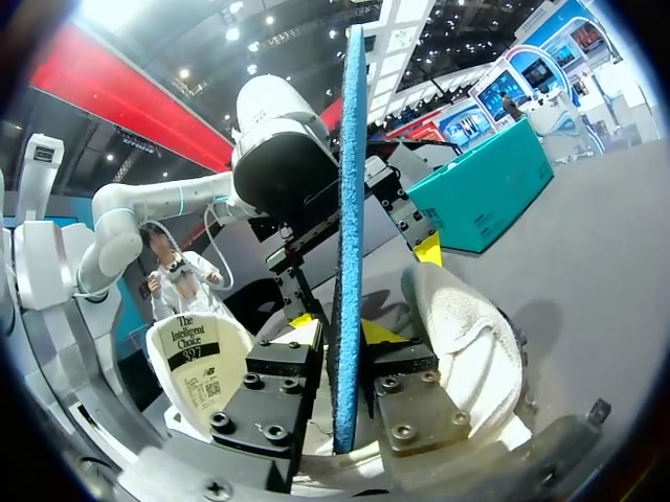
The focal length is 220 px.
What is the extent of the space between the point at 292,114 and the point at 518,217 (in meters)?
0.391

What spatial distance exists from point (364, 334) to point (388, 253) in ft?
2.112

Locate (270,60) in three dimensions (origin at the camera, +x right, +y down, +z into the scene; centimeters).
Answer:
(-165.2, -433.2, 379.0)

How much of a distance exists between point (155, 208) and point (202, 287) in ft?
3.381

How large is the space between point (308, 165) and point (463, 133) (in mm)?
7325

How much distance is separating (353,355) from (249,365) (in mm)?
41

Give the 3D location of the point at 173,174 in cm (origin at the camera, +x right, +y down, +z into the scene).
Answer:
(-465.5, -188.2, 471.6)

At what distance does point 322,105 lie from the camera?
589.0 cm

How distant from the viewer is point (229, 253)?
98.98 inches

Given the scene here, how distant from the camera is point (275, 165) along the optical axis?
5.46 inches

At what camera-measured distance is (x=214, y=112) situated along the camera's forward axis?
4.542 m

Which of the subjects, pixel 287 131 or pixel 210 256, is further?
pixel 210 256

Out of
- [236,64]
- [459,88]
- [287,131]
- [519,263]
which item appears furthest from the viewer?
[459,88]

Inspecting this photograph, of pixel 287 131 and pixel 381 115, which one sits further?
pixel 381 115

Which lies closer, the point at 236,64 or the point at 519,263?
the point at 519,263

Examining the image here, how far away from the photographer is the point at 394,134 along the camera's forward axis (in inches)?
259.31

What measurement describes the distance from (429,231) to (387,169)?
5.5 cm

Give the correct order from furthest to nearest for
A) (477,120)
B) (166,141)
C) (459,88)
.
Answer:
1. (459,88)
2. (477,120)
3. (166,141)

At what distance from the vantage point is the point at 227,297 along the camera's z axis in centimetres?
240.9

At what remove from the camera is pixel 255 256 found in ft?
8.324

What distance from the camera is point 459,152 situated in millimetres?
2624

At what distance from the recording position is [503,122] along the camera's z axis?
14.144 feet

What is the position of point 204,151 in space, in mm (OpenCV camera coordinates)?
(-3721, -2489, 4930)
